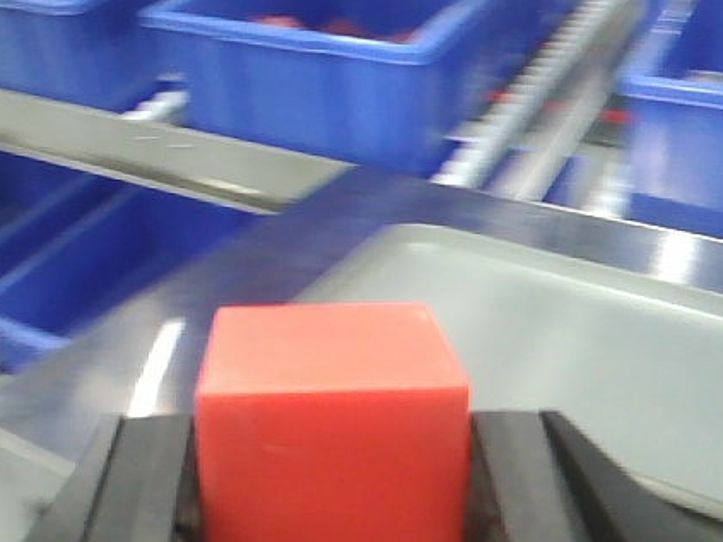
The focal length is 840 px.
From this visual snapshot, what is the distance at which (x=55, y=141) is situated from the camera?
105.8 cm

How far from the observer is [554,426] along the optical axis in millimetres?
111

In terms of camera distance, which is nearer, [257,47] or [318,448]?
[318,448]

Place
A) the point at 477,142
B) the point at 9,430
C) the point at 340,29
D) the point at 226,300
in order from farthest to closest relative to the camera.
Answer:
1. the point at 340,29
2. the point at 477,142
3. the point at 226,300
4. the point at 9,430

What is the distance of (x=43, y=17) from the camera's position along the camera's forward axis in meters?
0.990

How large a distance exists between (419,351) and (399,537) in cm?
2.4

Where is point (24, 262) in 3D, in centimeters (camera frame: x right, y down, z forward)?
(-61.6, -1.6, 153.1)

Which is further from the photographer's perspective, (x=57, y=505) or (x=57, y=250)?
(x=57, y=250)

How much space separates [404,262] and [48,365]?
0.966ft

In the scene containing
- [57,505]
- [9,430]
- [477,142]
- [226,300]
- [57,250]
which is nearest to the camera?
[57,505]

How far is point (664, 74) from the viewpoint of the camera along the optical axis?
34.13 inches

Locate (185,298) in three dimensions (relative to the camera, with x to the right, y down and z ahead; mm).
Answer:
(-139, 21, 662)

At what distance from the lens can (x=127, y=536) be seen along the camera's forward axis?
91 mm

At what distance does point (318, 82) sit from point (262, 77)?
84 mm

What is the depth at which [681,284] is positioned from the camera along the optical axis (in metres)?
0.660

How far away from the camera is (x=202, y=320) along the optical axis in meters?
0.636

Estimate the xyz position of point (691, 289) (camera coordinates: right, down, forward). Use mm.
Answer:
(249, 14, 655)

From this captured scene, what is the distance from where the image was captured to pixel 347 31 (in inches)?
48.58

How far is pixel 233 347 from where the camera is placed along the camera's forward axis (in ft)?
0.378

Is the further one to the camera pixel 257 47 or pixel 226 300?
pixel 257 47

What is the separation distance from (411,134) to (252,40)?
0.202 m

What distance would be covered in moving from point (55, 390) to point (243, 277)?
0.602 ft
